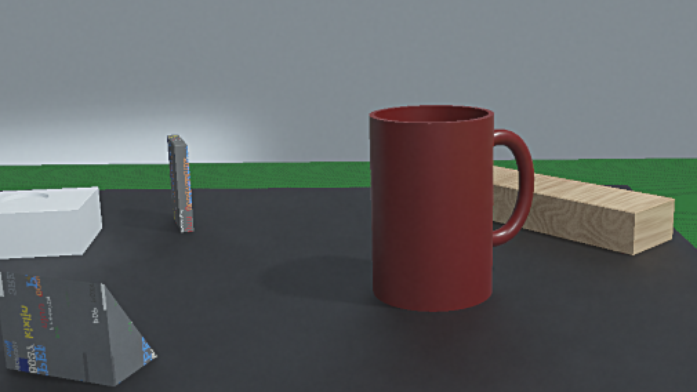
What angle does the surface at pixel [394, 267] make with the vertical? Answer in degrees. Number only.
0
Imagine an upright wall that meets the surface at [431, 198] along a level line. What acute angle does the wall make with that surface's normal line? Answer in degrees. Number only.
90
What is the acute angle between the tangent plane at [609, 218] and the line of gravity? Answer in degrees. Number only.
0
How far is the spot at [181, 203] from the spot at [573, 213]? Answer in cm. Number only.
28.7
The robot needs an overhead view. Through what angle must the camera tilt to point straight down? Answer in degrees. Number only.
76
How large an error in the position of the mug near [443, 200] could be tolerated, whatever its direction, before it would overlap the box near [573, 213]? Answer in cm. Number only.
7.1
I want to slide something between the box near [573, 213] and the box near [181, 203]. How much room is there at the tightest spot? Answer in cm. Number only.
20.1
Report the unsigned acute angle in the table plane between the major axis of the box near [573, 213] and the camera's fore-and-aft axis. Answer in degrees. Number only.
40
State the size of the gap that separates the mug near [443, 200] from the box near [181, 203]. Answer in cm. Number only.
18.1
